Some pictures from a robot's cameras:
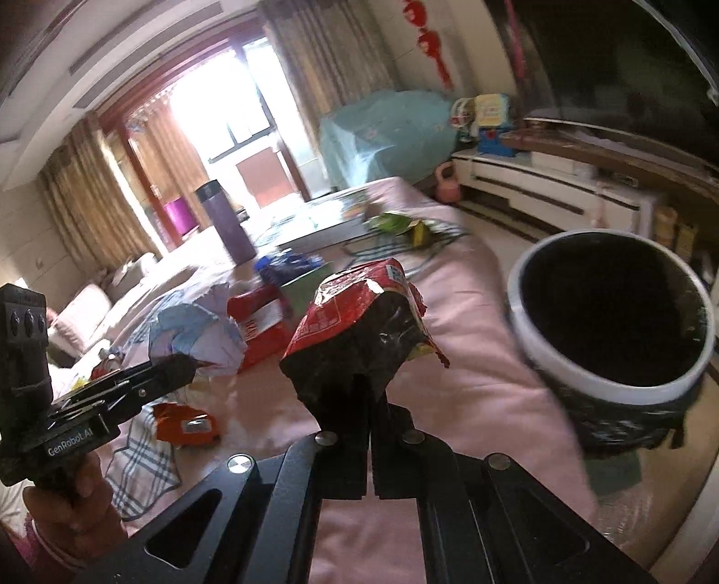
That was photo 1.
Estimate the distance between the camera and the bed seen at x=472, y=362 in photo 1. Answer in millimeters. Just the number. 188
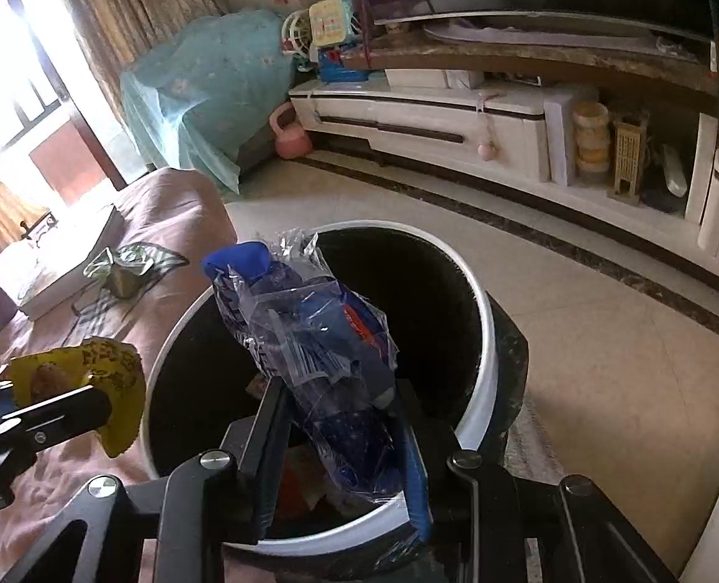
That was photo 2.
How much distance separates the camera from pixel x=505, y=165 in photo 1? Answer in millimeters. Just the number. 1092
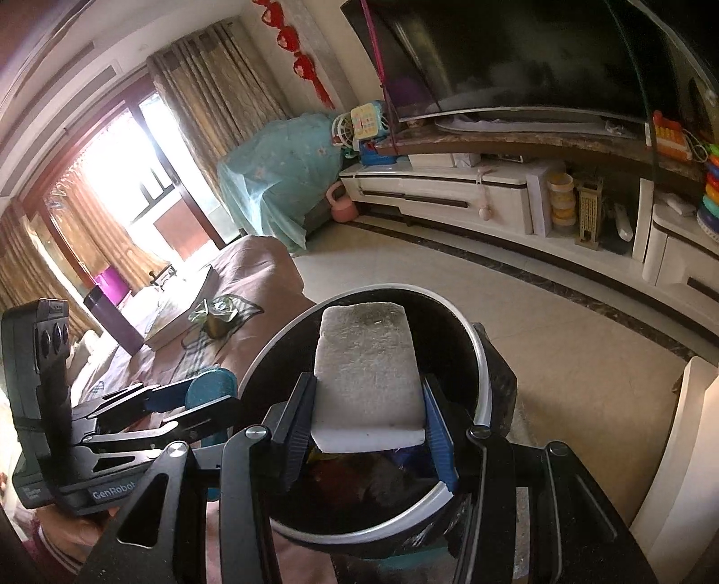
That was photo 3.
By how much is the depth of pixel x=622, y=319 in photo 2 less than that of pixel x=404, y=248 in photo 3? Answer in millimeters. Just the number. 581
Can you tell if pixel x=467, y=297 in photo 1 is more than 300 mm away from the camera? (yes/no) No.
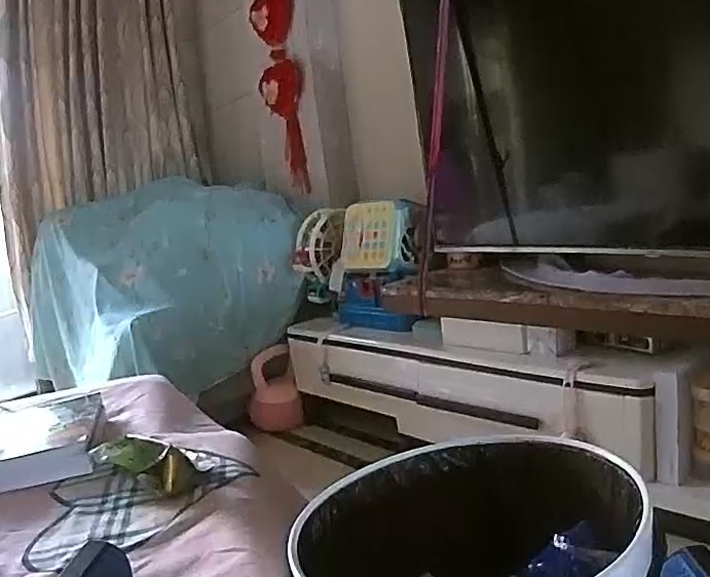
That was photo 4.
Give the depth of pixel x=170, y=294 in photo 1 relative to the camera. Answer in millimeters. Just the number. 631
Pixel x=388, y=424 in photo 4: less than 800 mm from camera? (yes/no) No.
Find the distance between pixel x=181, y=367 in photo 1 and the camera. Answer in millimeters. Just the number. 136
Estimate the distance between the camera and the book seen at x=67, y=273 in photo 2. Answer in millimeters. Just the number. 387
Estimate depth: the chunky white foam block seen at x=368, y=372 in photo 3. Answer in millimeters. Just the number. 117
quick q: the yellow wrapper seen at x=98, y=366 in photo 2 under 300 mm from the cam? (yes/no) Yes.
